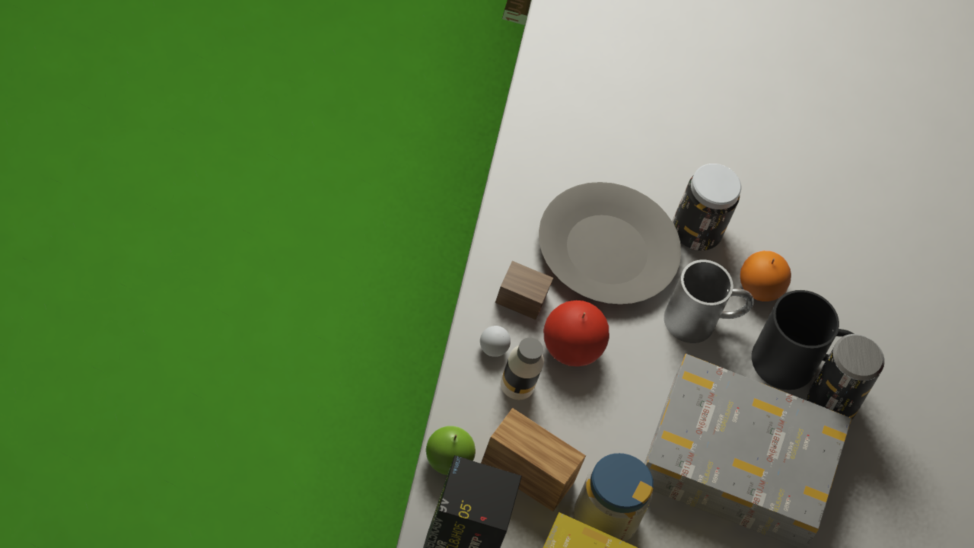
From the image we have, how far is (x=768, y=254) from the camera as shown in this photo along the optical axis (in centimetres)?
329.5

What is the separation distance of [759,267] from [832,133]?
12.09 inches

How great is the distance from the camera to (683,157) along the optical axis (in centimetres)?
343.0

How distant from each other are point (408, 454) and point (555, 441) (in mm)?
1151

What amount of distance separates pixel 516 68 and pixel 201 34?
49.82 inches

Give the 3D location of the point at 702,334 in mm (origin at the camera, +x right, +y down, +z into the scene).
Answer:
(273, 77, 3256)

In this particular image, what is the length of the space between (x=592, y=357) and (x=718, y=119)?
1.533 feet

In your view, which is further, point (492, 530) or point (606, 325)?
point (606, 325)

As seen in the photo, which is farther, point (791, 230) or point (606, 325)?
point (791, 230)

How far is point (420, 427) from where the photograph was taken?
4234 mm

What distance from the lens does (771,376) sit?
3244 millimetres

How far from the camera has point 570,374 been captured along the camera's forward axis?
321.2 cm

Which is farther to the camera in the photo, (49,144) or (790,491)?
(49,144)

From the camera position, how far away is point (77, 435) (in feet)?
13.490

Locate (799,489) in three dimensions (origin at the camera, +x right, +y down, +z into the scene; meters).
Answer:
(0.378, 0.261, 3.113)

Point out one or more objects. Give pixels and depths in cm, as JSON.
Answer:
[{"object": "jar", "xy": [615, 495], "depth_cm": 301.8}, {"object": "mug", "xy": [702, 301], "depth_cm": 319.5}]

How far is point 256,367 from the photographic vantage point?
13.906 ft

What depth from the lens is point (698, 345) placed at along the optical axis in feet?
10.731
